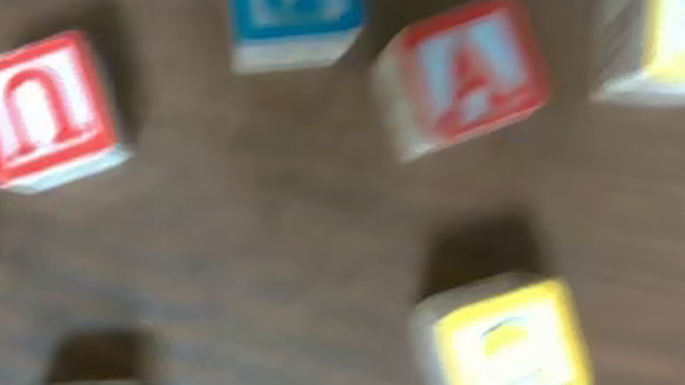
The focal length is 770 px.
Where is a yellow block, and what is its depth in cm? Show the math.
Pixel: (512, 350)
Edges: (445, 376), (579, 333)
Span in pixels = √((579 - 445)² + (376 - 333)²) = 141 px
Real span ≈ 3.4 cm
Depth = focal length × real span / span in pixels = 770 × 3.4 / 141 = 18.6 cm
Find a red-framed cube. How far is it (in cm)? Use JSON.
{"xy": [36, 99], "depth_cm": 18.4}
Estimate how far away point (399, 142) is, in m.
0.213
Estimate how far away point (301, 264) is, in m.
0.215
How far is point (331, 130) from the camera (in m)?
0.214
